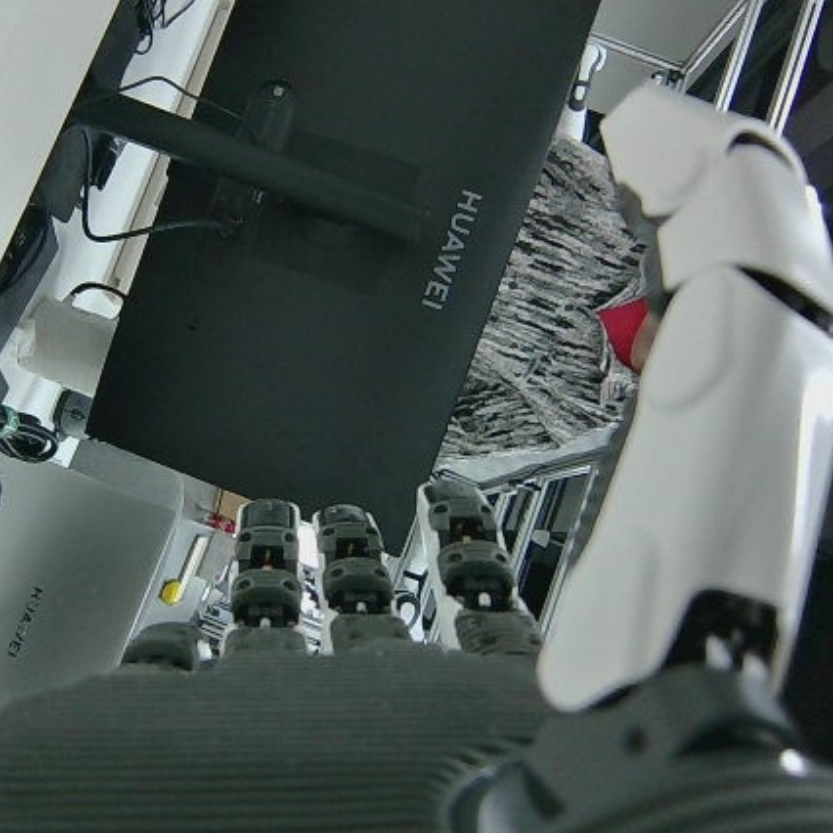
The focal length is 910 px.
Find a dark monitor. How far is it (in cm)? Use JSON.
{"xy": [294, 347], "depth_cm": 80.4}
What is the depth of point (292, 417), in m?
0.804
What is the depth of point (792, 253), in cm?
10.7
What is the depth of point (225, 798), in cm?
9.2
